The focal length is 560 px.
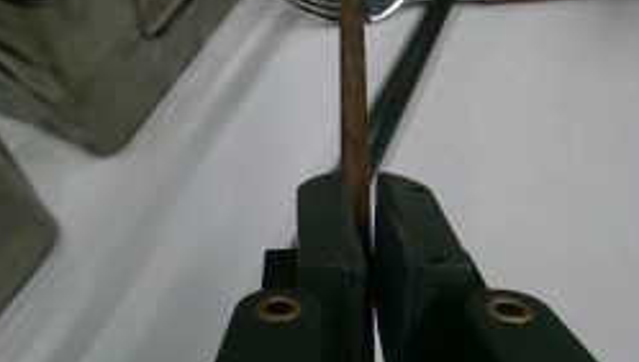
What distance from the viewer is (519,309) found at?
0.236 feet

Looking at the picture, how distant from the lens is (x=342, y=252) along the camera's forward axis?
8.1 cm

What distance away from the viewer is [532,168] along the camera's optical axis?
0.745ft

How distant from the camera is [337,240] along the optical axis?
8.4 cm

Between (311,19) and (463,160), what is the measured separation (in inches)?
3.82

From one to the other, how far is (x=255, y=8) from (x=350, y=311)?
0.21 meters

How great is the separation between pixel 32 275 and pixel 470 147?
0.17 m

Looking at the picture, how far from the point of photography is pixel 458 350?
7.5 centimetres

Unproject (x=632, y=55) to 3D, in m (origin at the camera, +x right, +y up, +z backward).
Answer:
(0.148, 0.060, -0.265)

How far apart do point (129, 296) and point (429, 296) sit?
0.14 meters

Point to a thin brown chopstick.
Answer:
(352, 32)

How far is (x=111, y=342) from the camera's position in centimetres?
17.8

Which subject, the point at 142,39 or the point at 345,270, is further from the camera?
the point at 142,39

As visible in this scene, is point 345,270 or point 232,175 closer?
point 345,270

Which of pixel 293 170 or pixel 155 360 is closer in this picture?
pixel 155 360

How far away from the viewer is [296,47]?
251mm

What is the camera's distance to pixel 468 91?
0.25 meters

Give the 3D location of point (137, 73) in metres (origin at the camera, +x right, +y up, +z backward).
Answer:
(-0.066, 0.039, -0.200)
